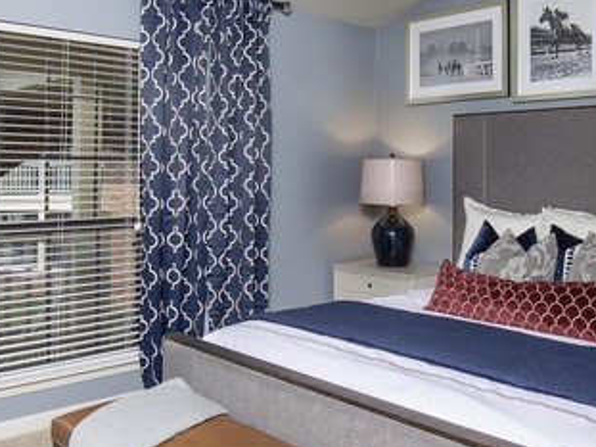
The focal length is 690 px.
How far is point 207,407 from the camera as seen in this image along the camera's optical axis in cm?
248

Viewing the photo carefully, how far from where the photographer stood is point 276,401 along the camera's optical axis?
2394 mm

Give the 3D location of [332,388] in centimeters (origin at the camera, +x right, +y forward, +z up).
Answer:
(11, 225, -51)

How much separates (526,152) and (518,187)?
21 centimetres

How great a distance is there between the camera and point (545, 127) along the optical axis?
12.7 feet

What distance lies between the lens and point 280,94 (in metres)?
4.43

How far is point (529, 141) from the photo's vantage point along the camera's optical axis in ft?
12.9

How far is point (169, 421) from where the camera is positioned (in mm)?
2341

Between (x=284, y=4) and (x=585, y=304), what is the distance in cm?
263

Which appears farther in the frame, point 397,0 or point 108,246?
point 397,0

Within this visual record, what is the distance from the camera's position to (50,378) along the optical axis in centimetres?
359

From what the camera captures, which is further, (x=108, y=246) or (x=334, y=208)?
(x=334, y=208)

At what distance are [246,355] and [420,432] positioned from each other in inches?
34.4

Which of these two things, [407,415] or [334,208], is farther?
[334,208]

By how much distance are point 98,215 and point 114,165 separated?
0.28m

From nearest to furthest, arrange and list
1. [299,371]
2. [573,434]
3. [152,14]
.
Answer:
[573,434]
[299,371]
[152,14]

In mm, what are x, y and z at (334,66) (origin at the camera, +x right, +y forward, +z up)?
(256, 4677, 1099)

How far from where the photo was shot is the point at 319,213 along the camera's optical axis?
4721 mm

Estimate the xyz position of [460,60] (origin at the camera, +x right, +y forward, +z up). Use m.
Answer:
(1.06, 4.34, 1.06)

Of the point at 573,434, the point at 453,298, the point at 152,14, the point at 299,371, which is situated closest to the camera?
the point at 573,434

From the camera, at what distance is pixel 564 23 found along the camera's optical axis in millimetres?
3824

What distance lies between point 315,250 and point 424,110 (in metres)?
1.22

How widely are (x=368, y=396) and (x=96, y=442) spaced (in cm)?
86
